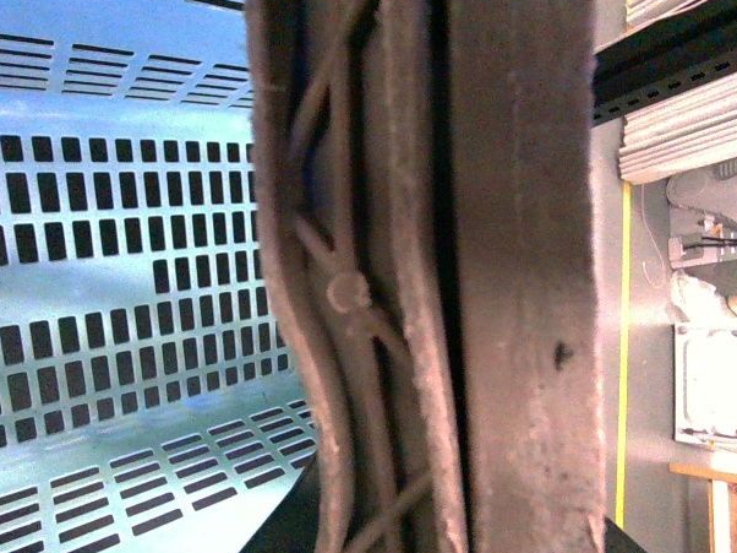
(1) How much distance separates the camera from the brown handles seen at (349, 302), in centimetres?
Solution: Close to 7.7 centimetres.
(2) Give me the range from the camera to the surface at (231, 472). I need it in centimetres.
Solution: About 27.0 centimetres.
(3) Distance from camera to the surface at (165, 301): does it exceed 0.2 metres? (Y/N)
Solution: Y
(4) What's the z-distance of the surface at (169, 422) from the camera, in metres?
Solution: The surface at (169, 422) sits about 0.305 metres away.
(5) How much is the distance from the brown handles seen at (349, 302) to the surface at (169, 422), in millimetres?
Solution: They're about 273 millimetres apart.
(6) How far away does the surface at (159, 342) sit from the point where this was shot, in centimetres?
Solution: That's 30.0 centimetres.
